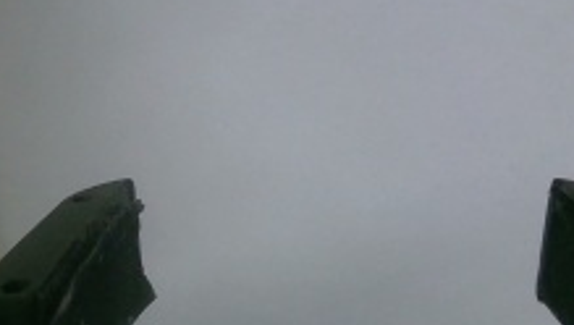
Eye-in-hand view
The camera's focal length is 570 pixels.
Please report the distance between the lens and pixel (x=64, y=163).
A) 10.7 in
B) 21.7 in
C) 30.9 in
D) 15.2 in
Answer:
A)
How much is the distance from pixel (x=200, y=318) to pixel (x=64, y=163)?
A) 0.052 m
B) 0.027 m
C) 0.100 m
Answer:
C)
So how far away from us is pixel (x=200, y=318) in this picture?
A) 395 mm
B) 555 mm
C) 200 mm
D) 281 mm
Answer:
D)
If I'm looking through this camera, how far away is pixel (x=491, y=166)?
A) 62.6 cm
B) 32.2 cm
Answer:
B)
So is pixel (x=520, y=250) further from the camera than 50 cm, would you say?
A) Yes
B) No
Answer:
B)
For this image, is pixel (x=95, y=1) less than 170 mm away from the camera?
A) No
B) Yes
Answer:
A)
